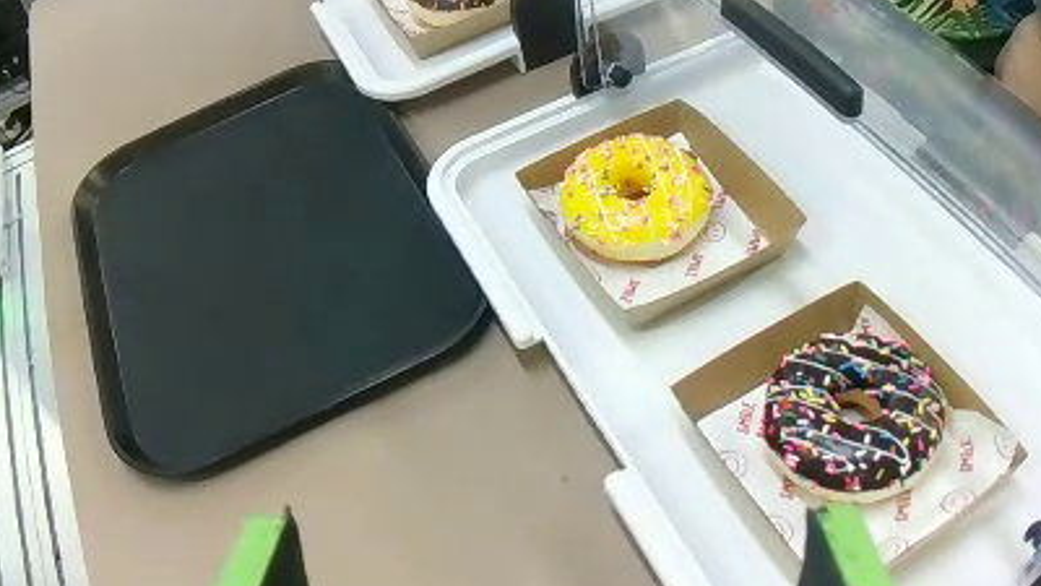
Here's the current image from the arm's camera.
Which way the yellow donut @ (633,194) moves to reach the black tray @ (274,274), left or right in the image: left.
The photo shows the white display tray @ (875,227), relative to the black tray @ (274,274), on the right.
